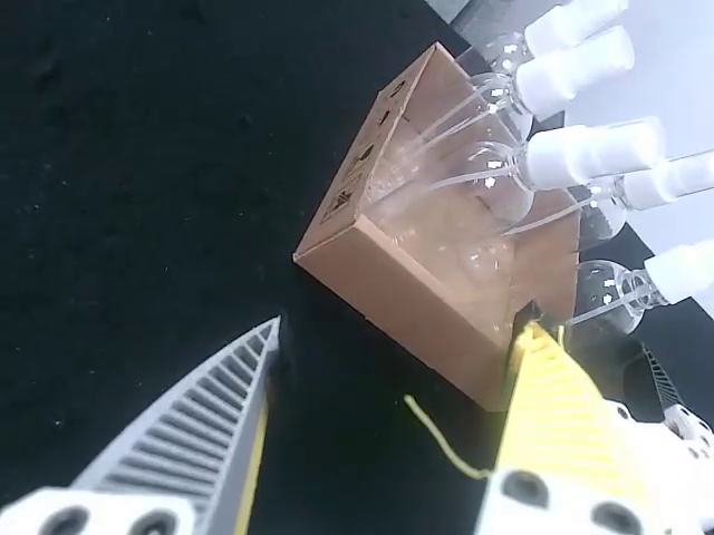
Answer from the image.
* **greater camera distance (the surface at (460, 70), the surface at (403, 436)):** the surface at (460, 70)
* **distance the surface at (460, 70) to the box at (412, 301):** 6 inches
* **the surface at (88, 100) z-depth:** 9 inches
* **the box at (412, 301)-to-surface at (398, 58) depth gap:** 6 inches
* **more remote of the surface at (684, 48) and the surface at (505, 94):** the surface at (684, 48)
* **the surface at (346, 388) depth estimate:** 10 inches
